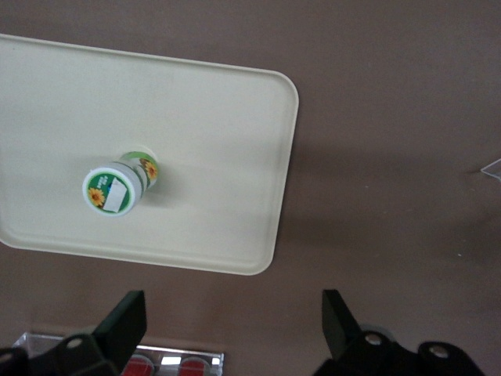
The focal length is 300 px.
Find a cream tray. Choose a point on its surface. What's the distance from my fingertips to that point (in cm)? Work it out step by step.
Where the fingertips would meet: at (235, 292), depth ≈ 15.5 cm
Cream tray: at (218, 157), depth ≈ 37.6 cm
Forward = object depth − fingertip depth = 37.6 − 15.5 = 22.1 cm
Right of the fingertips ≈ -3.4 cm
Down from the fingertips ≈ -9.2 cm
Distance = √(forward² + right² + down²) = √(22.1² + (-3.4)² + (-9.2)²) = 24.2 cm
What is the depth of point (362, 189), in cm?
39.0
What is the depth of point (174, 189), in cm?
39.0
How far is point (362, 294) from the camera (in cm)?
44.4
